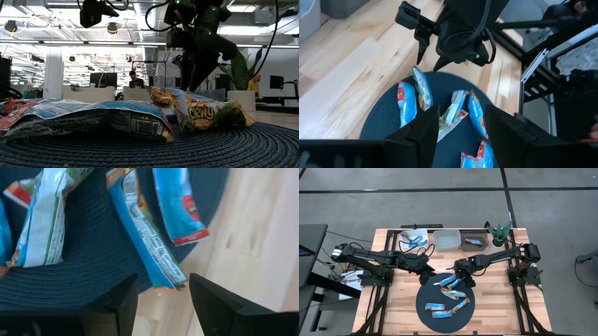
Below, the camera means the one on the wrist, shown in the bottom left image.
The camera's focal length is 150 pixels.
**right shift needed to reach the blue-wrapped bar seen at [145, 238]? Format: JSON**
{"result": false}

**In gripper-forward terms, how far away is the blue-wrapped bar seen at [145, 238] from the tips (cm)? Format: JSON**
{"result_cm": 3.4}

